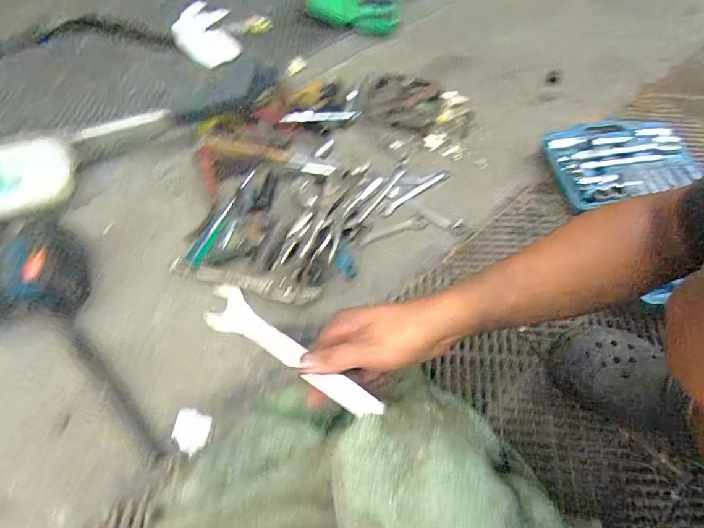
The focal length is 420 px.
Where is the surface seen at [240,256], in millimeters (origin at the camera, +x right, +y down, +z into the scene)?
(-159, -10, 619)

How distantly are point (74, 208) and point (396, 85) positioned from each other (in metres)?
0.589

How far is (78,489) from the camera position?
48.9cm

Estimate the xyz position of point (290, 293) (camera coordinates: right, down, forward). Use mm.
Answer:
(-84, 41, 587)

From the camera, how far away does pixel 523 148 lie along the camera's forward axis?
790 millimetres

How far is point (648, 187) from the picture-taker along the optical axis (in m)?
0.628

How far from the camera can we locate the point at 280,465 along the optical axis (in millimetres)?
429

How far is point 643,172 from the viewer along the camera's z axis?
0.646 metres

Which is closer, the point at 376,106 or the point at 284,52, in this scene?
the point at 376,106

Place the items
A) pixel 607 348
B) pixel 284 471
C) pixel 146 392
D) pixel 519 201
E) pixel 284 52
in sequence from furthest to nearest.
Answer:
pixel 284 52 > pixel 519 201 > pixel 146 392 > pixel 607 348 > pixel 284 471

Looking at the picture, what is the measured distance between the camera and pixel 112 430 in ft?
1.718

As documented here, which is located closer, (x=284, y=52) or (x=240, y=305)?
(x=240, y=305)

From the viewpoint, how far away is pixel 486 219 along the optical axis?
66.4cm

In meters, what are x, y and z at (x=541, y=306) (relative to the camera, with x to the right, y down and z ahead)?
(0.163, 0.036, 0.343)

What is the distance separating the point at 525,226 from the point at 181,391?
552 millimetres

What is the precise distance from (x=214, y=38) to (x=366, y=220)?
1.879 feet

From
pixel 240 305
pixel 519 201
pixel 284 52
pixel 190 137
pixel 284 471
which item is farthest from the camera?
pixel 284 52

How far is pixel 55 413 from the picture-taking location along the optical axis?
0.543 meters

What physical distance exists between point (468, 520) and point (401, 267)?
397 mm

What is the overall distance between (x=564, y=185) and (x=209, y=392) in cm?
61.8

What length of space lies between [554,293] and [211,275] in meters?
0.467

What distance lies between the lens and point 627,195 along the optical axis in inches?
24.42

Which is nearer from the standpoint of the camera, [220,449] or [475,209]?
[220,449]
